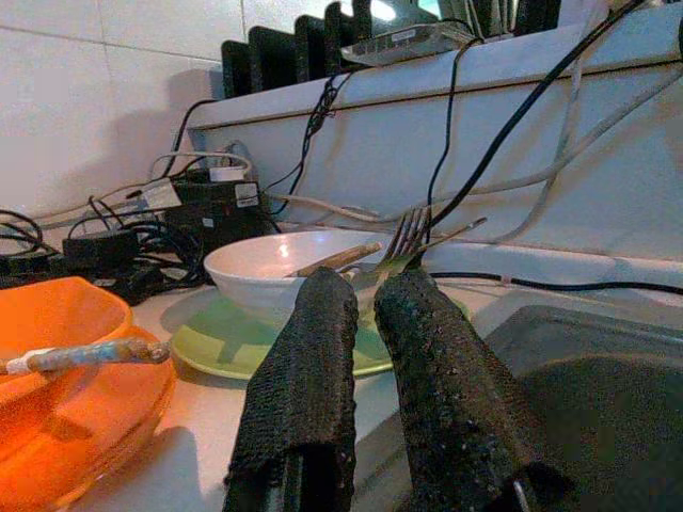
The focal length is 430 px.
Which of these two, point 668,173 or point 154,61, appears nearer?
point 668,173

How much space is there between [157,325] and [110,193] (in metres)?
0.408

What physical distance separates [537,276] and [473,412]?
394 mm

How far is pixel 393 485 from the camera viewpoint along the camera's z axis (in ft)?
0.631

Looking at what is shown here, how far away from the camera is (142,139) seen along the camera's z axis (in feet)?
2.371

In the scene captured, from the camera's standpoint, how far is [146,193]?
0.610 meters

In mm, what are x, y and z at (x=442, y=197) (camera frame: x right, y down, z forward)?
(109, -57, 456)

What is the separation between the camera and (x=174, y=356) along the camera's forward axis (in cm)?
31.7

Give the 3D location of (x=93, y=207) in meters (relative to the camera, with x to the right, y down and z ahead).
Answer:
(-0.359, -0.064, 0.623)

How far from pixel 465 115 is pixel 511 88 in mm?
49

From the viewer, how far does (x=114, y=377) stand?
0.257 meters

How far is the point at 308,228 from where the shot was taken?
0.602 meters

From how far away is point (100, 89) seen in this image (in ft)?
2.207

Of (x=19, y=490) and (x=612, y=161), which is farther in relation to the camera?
(x=612, y=161)

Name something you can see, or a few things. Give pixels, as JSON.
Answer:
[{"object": "fork", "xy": [400, 245]}]

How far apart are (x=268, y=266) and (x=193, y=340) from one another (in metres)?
0.091

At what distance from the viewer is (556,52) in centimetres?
36.2

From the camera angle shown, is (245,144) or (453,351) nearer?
(453,351)
